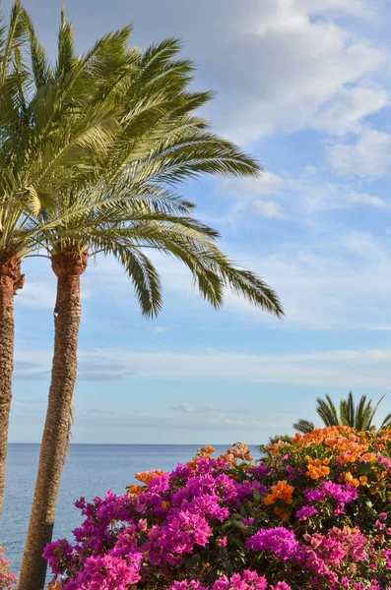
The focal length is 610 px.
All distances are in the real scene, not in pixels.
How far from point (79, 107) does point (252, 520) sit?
6733 mm

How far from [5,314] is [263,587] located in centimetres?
649

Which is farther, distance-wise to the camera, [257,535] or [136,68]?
[136,68]

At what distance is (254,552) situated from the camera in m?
4.75

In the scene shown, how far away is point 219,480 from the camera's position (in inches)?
214

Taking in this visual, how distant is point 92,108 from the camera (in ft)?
28.0

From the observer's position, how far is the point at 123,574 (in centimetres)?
410

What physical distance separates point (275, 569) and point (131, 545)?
114 cm

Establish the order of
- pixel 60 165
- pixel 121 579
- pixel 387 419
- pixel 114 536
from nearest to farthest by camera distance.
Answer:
pixel 121 579 < pixel 114 536 < pixel 60 165 < pixel 387 419

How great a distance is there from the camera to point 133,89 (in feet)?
32.0

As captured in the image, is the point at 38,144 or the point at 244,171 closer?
the point at 38,144

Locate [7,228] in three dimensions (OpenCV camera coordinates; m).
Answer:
(-2.72, -0.96, 8.76)

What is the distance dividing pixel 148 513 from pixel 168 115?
686 centimetres

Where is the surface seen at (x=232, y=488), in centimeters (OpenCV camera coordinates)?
(33, 171, 534)

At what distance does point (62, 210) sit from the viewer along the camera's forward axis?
9641 millimetres

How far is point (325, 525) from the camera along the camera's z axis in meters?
5.27

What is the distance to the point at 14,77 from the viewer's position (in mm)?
9367

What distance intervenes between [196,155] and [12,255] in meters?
3.58

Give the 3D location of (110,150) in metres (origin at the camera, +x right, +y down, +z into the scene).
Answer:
(-1.34, -2.28, 9.57)

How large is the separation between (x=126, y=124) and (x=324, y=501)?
662 centimetres

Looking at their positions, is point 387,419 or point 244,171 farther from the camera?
point 387,419

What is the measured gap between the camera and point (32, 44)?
33.8 feet

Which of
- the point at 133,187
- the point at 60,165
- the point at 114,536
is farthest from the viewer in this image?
the point at 133,187
